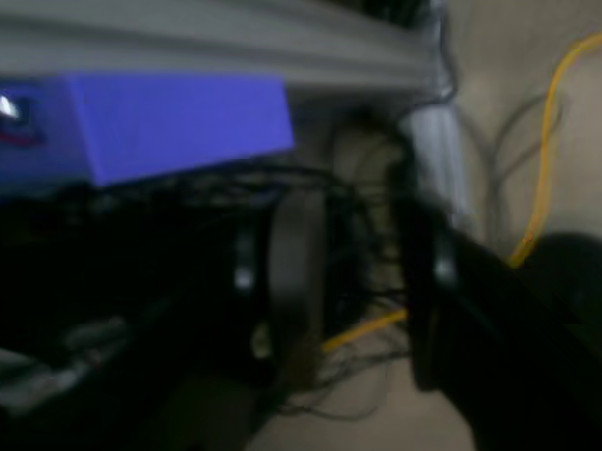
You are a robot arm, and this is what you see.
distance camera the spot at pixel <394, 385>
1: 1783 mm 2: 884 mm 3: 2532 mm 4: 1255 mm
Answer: 2
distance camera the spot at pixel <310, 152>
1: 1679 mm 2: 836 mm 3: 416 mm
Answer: 2
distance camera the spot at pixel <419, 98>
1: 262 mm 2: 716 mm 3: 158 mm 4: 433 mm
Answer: 2
